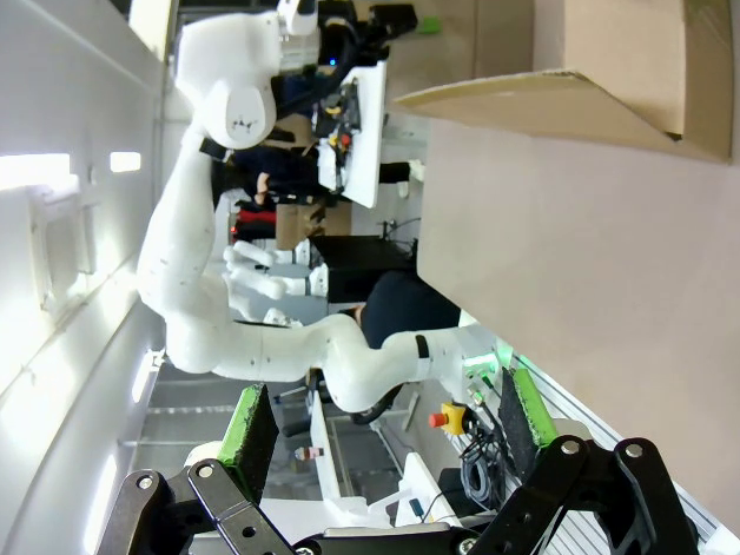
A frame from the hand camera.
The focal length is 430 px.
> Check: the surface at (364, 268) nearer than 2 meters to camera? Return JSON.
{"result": false}
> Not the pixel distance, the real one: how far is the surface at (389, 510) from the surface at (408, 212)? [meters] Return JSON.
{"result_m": 2.49}
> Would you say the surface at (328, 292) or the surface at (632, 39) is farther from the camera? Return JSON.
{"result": "surface at (328, 292)"}
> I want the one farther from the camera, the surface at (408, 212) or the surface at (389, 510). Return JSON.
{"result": "surface at (408, 212)"}
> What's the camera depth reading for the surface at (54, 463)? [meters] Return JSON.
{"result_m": 2.16}
